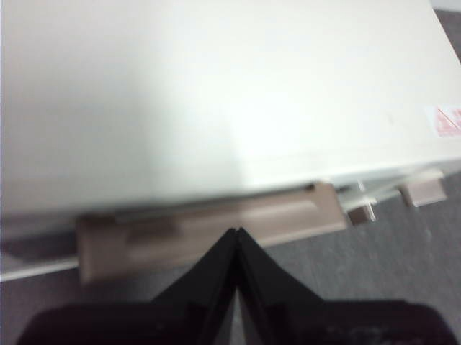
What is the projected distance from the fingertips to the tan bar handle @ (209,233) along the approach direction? 3.3 centimetres in the pointing direction.
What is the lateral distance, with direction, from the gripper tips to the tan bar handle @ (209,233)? Roughly 1.4 centimetres left for the tan bar handle @ (209,233).
